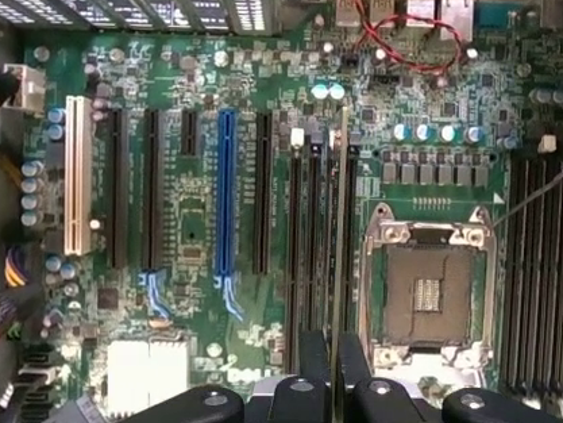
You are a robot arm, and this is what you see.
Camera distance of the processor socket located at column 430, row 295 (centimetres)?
About 30.1 centimetres.
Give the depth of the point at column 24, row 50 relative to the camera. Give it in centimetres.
About 29.0 centimetres.
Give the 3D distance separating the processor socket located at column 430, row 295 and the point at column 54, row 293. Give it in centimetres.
About 21.2 centimetres.
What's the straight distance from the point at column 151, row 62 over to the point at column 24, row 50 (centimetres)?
About 7.0 centimetres.
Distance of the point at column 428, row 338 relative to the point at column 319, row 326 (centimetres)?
About 6.3 centimetres.
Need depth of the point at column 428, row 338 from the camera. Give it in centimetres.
About 30.3 centimetres.
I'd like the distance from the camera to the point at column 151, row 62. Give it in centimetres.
About 29.2 centimetres.
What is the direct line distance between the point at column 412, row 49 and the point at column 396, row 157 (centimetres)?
About 6.1 centimetres.
